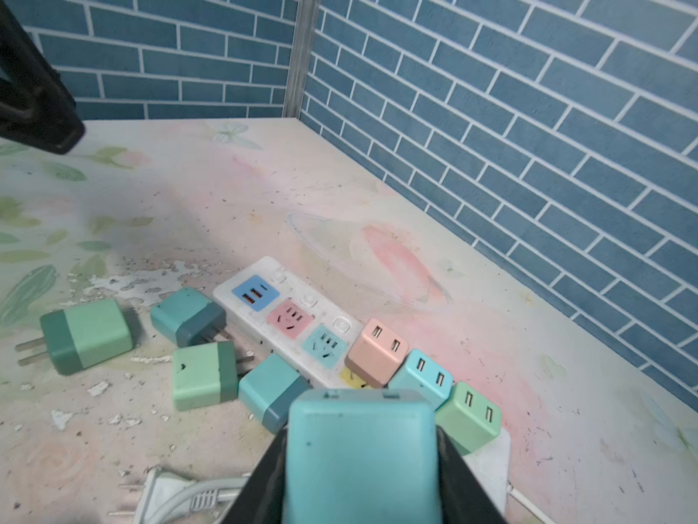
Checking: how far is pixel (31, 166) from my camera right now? 36.7cm
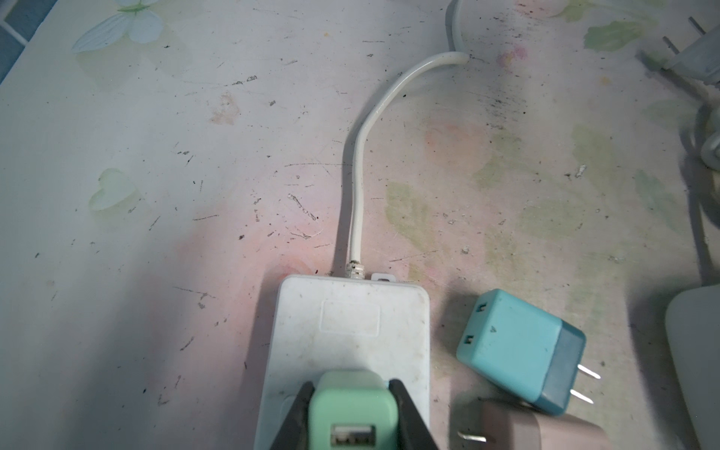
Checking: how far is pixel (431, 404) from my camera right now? 13.8cm
